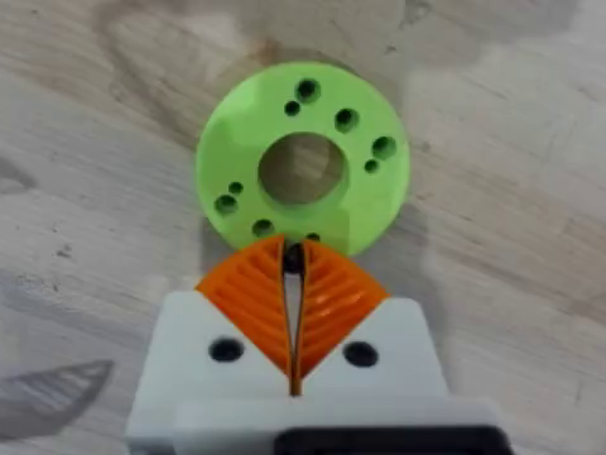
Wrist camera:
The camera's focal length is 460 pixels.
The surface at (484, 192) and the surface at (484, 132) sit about 2.9cm from each other.
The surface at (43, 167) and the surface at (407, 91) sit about 16.3cm from each other.
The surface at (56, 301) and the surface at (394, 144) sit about 18.1cm from each other.
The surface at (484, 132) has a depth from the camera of 20.8cm.
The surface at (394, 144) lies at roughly 19.5cm from the camera.
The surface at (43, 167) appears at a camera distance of 20.0cm.
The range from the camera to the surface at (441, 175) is 21.5cm.
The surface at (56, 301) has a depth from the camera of 22.8cm.
